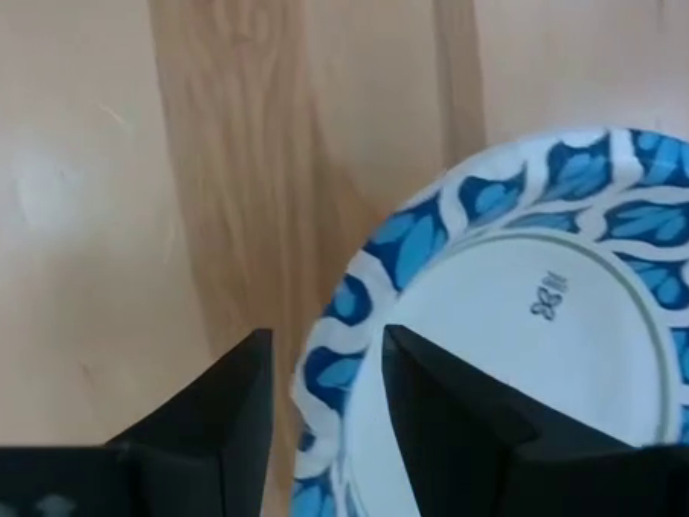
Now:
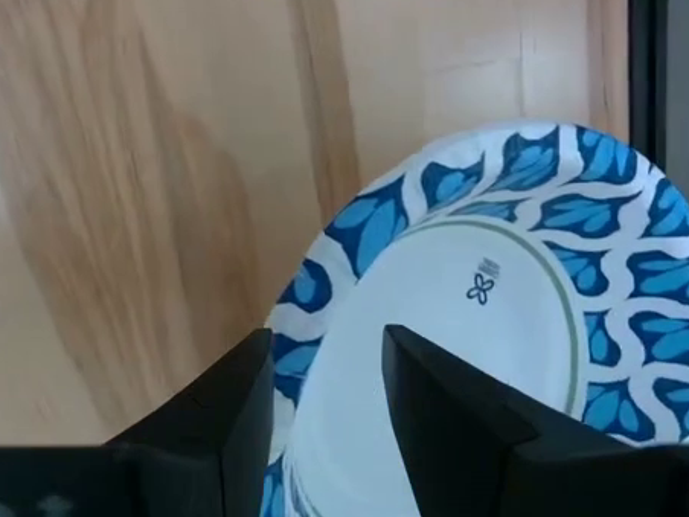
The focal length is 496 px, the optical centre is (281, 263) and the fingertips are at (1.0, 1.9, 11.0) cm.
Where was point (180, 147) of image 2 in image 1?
[333, 194]
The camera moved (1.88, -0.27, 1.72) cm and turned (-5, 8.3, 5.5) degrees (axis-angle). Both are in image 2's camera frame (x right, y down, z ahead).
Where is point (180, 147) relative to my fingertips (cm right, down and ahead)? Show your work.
In image 1: (333, 194)
Lens distortion: small
With the camera's turn undone = (333, 194) rotated by (5, -8.3, -5.5) degrees = (252, 148)
Parallax in x = 252 - 180 = 72 px
Pixels from centre = 252 - 281 = -29 px
Depth = (focal length * move right - pixels from centre * move ahead) / parallax = (496 * 1.88 - (-29) * 1.72) / 72 = (932.48 - (-49.88)) / 72 = 982.36 / 72 = 13.6 cm
Right of the camera = (x - centre x) * depth / focal length = (180 - 281) * 13.6 / 496 = -2.8 cm
Down from the camera = (y - centre y) * depth / focal length = (147 - 263) * 13.6 / 496 = -3.2 cm
From the fingertips = (right, down, depth) - fingertips = (-2.8, -3.2, 13.6) - (1.0, 1.9, 11.0) = (-3.8, -5.1, 2.6) cm
Between the fingers? no
